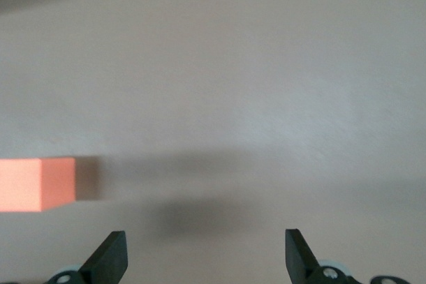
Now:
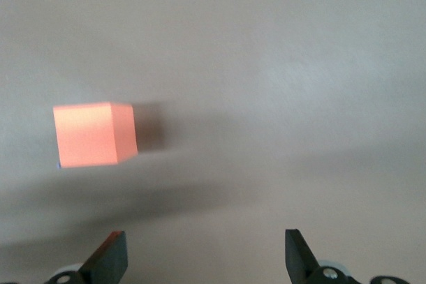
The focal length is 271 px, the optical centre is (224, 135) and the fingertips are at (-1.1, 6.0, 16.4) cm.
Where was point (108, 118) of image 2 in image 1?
[35, 172]
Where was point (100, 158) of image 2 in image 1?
[25, 207]
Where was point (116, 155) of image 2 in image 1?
[41, 204]
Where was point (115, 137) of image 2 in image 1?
[41, 189]
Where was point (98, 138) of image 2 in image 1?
[24, 189]
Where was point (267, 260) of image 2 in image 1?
out of view
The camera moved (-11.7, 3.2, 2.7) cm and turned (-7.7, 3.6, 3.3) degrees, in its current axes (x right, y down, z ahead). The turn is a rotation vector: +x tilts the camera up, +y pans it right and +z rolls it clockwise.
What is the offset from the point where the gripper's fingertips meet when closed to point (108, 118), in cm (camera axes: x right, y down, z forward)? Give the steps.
In image 1: (35, 172)
Lens distortion: small
With the camera's turn undone = (35, 172) rotated by (7.7, -3.6, -3.3) degrees = (13, 148)
Shift in x = 13 - 108 = -95 px
Pixels from centre = 13 - 224 = -211 px
Depth = (focal length * move right - pixels from centre * move ahead) / shift = (271 * (-11.7) - (-211) * 2.7) / (-95) = (-3170.7 - (-569.7)) / (-95) = -2601 / (-95) = 27.4 cm
Right of the camera = (x - centre x) * depth / focal length = (108 - 224) * 27.4 / 271 = -11.7 cm
Down from the camera = (y - centre y) * depth / focal length = (118 - 135) * 27.4 / 271 = -1.7 cm
Offset = (right, down, depth) - fingertips = (-11.7, -1.7, 27.4) - (-1.1, 6.0, 16.4) = (-10.6, -7.7, 11.0) cm
Would closing now pinch that exact spot? no
